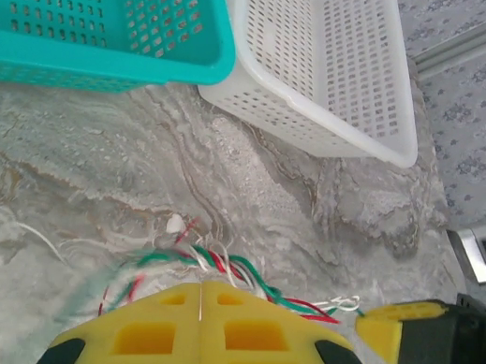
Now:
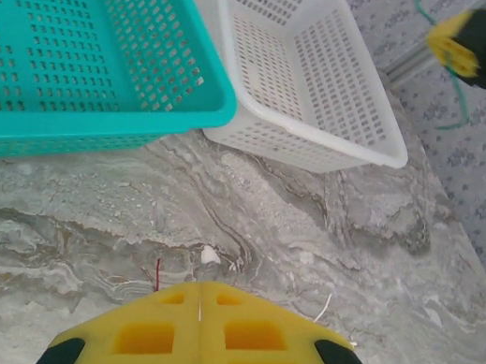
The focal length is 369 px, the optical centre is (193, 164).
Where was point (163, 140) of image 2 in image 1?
[150, 90]
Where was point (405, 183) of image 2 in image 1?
[407, 183]
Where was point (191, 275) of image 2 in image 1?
[151, 243]
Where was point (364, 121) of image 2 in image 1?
[379, 109]
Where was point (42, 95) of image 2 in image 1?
[16, 13]
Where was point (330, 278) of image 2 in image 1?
[303, 269]
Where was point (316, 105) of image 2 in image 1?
[330, 82]
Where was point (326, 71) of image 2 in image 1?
[350, 46]
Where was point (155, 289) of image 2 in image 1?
[108, 252]
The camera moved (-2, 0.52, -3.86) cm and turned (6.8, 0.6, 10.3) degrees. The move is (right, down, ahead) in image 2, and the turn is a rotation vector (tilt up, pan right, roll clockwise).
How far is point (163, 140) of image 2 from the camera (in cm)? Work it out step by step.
In image 1: (150, 90)
Lens distortion: small
Corrected for the turn = (150, 90) rotated by (-6.8, -0.6, -10.3) degrees = (138, 143)
Disparity in x = 138 − 163 = -25 px
Pixels from centre = 138 − 193 = -55 px
Depth = (focal length × move right − pixels from centre × move ahead) ÷ disparity = (369 × (-2) − (-55) × (-3.86)) ÷ (-25) = (-738 − 212.3) ÷ (-25) = -950.3 ÷ (-25) = 38.0 cm
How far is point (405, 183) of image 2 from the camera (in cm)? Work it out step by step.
In image 1: (407, 183)
Lens distortion: small
Corrected for the turn = (407, 183) rotated by (-6.8, -0.6, -10.3) degrees = (407, 188)
Disparity in y = 188 − 183 = 5 px, too small to triangulate
Depth by eye ≈ 62.9 cm
